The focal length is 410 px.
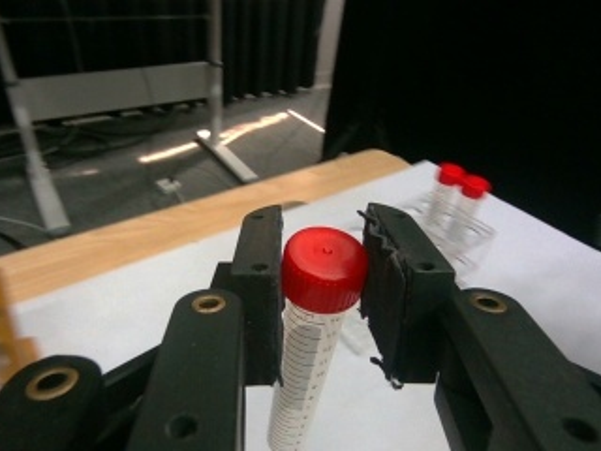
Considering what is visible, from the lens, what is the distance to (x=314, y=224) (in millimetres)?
479

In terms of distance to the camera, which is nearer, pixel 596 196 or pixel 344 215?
pixel 344 215

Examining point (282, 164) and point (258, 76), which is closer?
point (282, 164)

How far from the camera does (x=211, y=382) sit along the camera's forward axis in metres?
0.052

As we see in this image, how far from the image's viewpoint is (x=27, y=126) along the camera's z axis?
54.57 inches

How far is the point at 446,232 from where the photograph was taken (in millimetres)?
365

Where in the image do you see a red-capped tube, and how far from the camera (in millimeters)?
(312,329), 100 millimeters

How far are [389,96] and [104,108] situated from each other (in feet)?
3.599

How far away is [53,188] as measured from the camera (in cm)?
146.3

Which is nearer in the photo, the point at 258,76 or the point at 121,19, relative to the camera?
the point at 121,19

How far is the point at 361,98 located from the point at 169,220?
1.214 m

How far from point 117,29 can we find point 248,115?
772 mm

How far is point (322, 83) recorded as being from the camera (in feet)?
9.260

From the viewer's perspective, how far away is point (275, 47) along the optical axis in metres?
2.358

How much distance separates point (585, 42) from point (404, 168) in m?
0.590

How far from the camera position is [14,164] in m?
1.620

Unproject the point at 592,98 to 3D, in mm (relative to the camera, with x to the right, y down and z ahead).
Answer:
(635, -276, 907)

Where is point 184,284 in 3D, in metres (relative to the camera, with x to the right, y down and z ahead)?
(-0.108, 0.055, 0.377)
